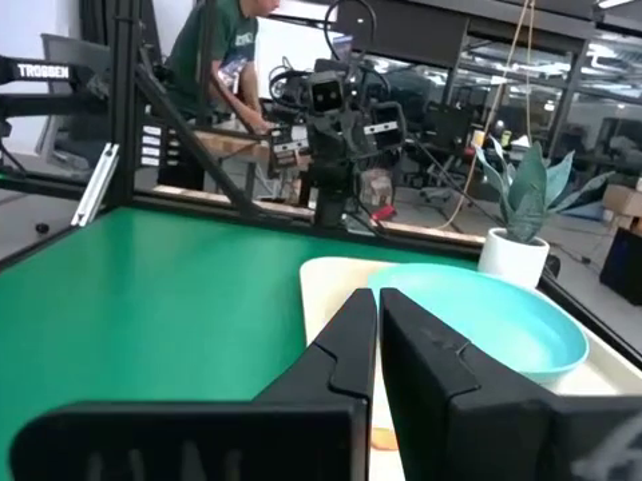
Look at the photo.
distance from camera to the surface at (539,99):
3.87 m
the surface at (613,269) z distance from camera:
2.95 m
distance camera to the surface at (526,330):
0.49 m
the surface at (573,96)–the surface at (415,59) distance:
1.56 m
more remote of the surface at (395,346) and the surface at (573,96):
the surface at (573,96)
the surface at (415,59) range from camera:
3.68 m
